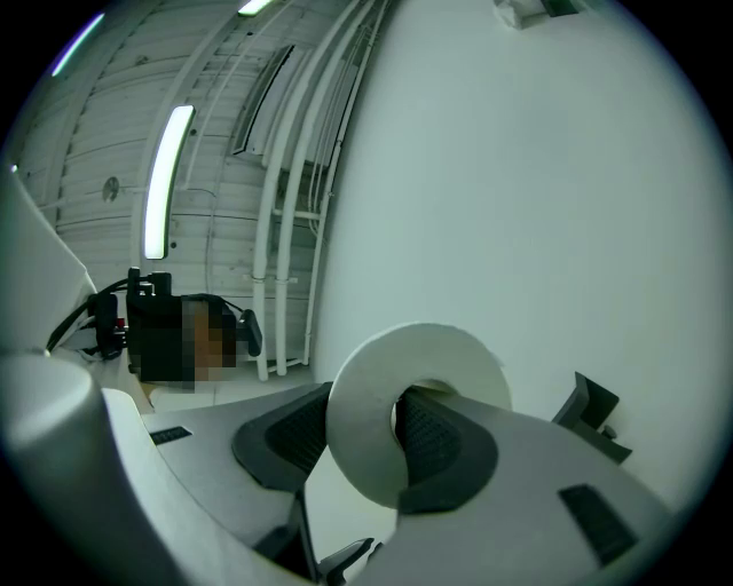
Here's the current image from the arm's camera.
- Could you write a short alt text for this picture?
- A fisheye view of a gripper with black fingers around a white roll, beside a plain pale wall.
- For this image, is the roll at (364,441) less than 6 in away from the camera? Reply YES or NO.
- YES
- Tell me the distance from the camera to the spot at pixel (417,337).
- 3.4 in
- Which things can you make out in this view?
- White roll, gripper fingers, ceiling lights, pipes, pale wall, person wearing black headgear
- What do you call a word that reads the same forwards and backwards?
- A word that reads the same in both directions is called a palindrome.
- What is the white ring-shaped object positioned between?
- The two black gripper fingers
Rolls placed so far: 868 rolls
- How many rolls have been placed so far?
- So far, 868 rolls have been placed.
